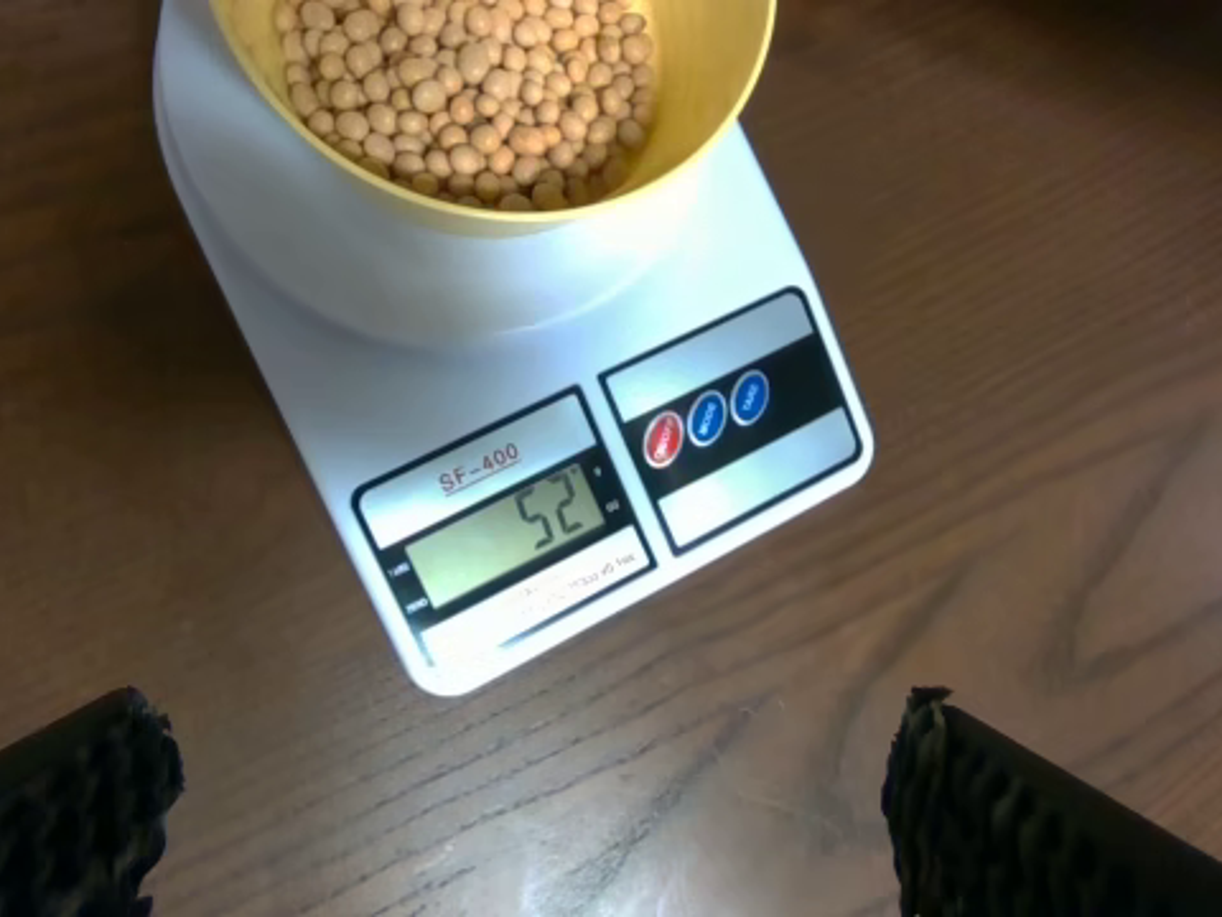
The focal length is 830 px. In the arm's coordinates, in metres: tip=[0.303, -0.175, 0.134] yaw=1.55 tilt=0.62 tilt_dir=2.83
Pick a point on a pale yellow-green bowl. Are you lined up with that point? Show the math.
Pale yellow-green bowl: at (691, 64)
Going straight down, the gripper lands at: (443, 647)
Offset right in the image ≈ 0.052 m
Offset up in the image ≈ 0.142 m
Image right, in the arm's axes = (cos(yaw), sin(yaw)) = (cos(1.55), sin(1.55)) = (0.021, 1.000)
Image up, in the arm's axes = (-sin(yaw), cos(yaw)) = (-1.000, 0.021)
Move = offset right × image right + offset up × image up = 0.052 × (0.021, 1.000) + 0.142 × (-1.000, 0.021) = (-0.141, 0.055) m
Target = tip + move = (0.303, -0.175) + (-0.141, 0.055) = (0.162, -0.120) m
Distance to move = √((-0.141)² + 0.055²) = 0.151 m
Lined up (within 0.02 m)? 0.151 ≥ 0.02, so no
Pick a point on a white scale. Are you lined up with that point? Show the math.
White scale: at (566, 396)
Going straight down, the gripper lands at: (443, 647)
Offset right in the image ≈ 0.031 m
Offset up in the image ≈ 0.067 m
Image right, in the arm's axes = (cos(yaw), sin(yaw)) = (cos(1.55), sin(1.55)) = (0.021, 1.000)
Image up, in the arm's axes = (-sin(yaw), cos(yaw)) = (-1.000, 0.021)
Move = offset right × image right + offset up × image up = 0.031 × (0.021, 1.000) + 0.067 × (-1.000, 0.021) = (-0.066, 0.032) m
Target = tip + move = (0.303, -0.175) + (-0.066, 0.032) = (0.237, -0.143) m
Distance to move = √((-0.066)² + 0.032²) = 0.073 m
Lined up (within 0.02 m)? 0.073 ≥ 0.02, so no
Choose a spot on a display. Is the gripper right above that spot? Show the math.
Display: at (548, 510)
Going straight down, the gripper lands at: (443, 647)
Offset right in the image ≈ 0.027 m
Offset up in the image ≈ 0.036 m
Image right, in the arm's axes = (cos(yaw), sin(yaw)) = (cos(1.55), sin(1.55)) = (0.021, 1.000)
Image up, in the arm's axes = (-sin(yaw), cos(yaw)) = (-1.000, 0.021)
Move = offset right × image right + offset up × image up = 0.027 × (0.021, 1.000) + 0.036 × (-1.000, 0.021) = (-0.035, 0.028) m
Target = tip + move = (0.303, -0.175) + (-0.035, 0.028) = (0.268, -0.147) m
Distance to move = √((-0.035)² + 0.028²) = 0.045 m
Lined up (within 0.02 m)? 0.045 ≥ 0.02, so no
